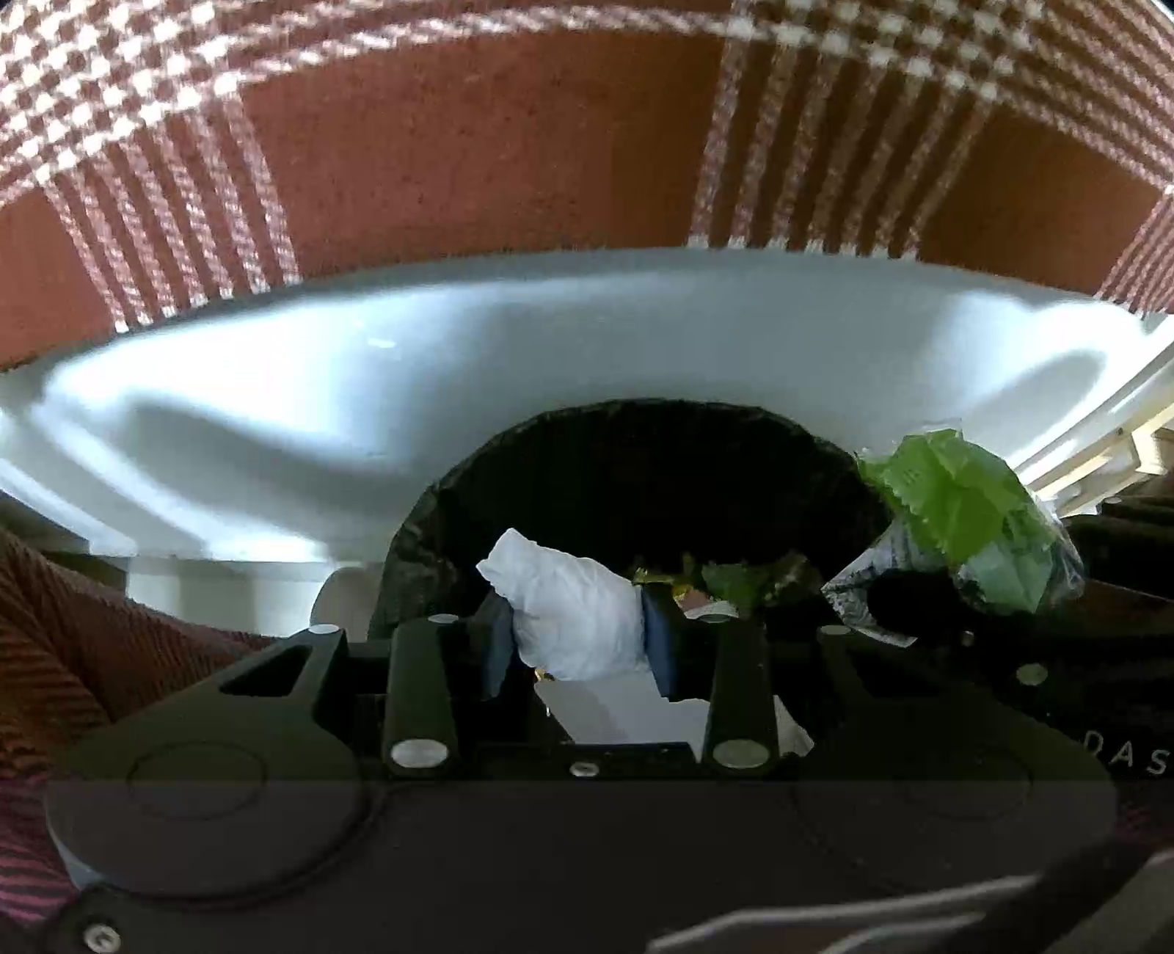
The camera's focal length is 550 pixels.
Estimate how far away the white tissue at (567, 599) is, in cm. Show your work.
Physical size ≈ 2.9 cm
Opposite edges: (541, 668), (584, 558)
Size in pixels = √((584 − 541)² + (668 − 558)²) = 118 px
Distance = focal length × physical size ÷ size in pixels = 550 × 2.9 ÷ 118 = 13.5 cm
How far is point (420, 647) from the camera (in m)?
0.085
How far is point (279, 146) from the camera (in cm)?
11.5
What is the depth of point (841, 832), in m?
0.043
